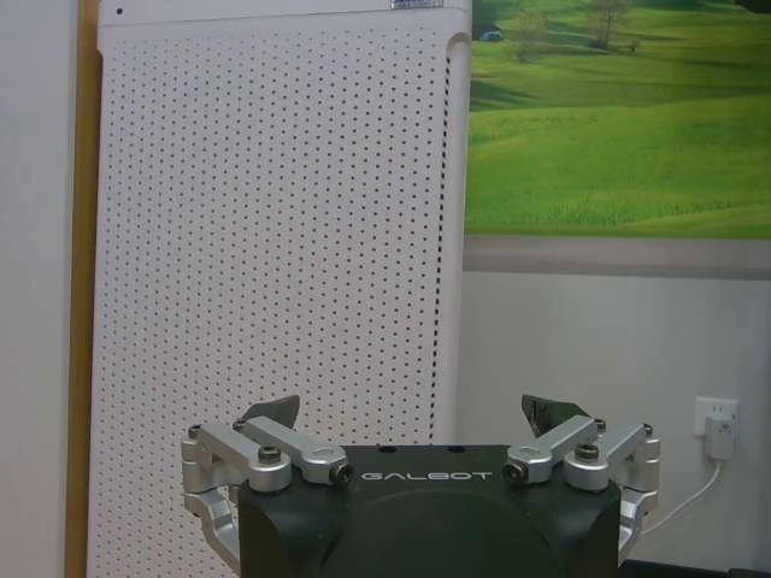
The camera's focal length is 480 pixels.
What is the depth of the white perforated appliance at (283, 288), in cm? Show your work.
Real span ~ 53.1 cm
Opposite edges: (96, 285), (457, 292)
Apparent span = sqrt((457 - 96)**2 + (292 - 285)**2) = 361 px
Depth = focal length * real span / apparent span = 480 * 53.1 / 361 = 70.6 cm
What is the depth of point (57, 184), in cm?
69.2
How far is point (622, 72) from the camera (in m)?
1.01
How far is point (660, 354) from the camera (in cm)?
101.4
